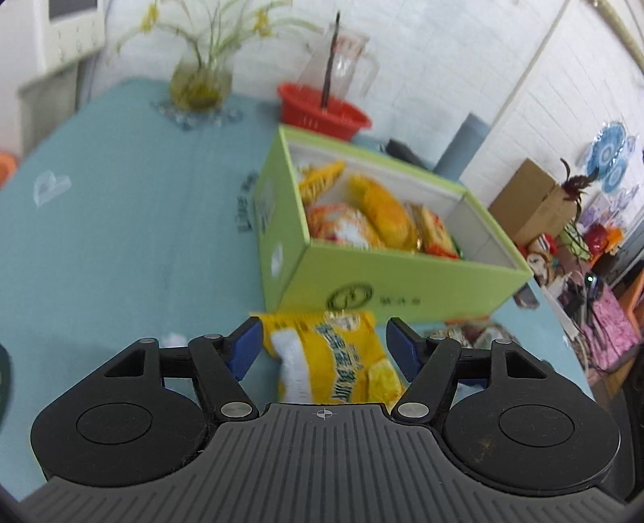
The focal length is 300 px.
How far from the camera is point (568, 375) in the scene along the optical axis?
34.9cm

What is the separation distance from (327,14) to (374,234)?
1.585 feet

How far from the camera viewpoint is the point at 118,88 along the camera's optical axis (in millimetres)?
388

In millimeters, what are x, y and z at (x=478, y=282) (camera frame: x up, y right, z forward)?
(-28, 141, 256)

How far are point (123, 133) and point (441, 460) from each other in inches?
17.34

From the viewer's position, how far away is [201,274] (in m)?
0.23

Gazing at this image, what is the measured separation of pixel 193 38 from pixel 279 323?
44.7 cm

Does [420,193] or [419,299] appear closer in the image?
[419,299]

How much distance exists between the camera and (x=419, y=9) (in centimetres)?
45.5

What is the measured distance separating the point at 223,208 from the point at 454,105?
63.8 centimetres

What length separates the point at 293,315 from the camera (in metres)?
0.21

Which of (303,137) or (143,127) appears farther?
(143,127)

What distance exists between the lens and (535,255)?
78.1cm

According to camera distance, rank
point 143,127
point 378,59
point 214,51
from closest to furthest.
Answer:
point 143,127 < point 214,51 < point 378,59

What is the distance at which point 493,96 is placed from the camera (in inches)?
24.64

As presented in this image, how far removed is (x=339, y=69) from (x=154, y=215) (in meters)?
0.42

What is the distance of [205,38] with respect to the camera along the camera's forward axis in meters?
0.36

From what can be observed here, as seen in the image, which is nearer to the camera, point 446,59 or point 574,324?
point 446,59

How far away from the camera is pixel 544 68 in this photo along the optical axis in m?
0.56

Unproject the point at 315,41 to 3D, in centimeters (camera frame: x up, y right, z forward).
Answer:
(42.1, -2.6, 49.3)

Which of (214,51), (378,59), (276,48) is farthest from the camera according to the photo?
(378,59)

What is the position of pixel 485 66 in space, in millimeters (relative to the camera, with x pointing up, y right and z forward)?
(459, 388, 561)

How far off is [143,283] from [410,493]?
222 millimetres
